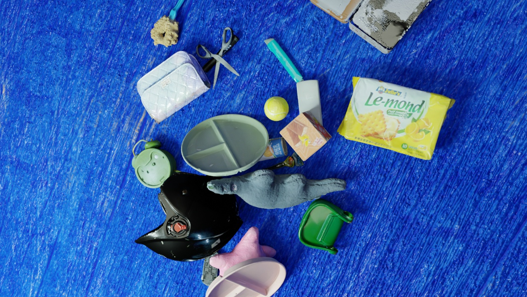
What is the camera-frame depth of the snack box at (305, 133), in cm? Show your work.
Opposite edges: (293, 119), (318, 149)
Physical size across the line of sight ≈ 9.9 cm
Size in pixels = sqrt((318 - 293)^2 + (149 - 119)^2) = 39 px
Focal length ≈ 380 px
Distance from the camera = focal length * physical size / size in pixels = 380 * 9.9 / 39 = 96.5 cm
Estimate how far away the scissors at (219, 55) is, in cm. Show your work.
Opposite edges: (197, 46), (215, 83)
Physical size across the line of sight ≈ 11.6 cm
Size in pixels = sqrt((215 - 197)^2 + (83 - 46)^2) = 41 px
Distance from the camera = focal length * physical size / size in pixels = 380 * 11.6 / 41 = 107.5 cm
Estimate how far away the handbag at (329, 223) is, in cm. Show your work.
Opposite edges: (332, 203), (310, 247)
Physical size across the line of sight ≈ 13.0 cm
Size in pixels = sqrt((332 - 310)^2 + (247 - 203)^2) = 49 px
Distance from the camera = focal length * physical size / size in pixels = 380 * 13.0 / 49 = 100.8 cm
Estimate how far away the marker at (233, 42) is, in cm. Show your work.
Opposite edges: (237, 36), (203, 71)
Physical size across the line of sight ≈ 13.5 cm
Size in pixels = sqrt((237 - 203)^2 + (71 - 36)^2) = 49 px
Distance from the camera = focal length * physical size / size in pixels = 380 * 13.5 / 49 = 104.7 cm
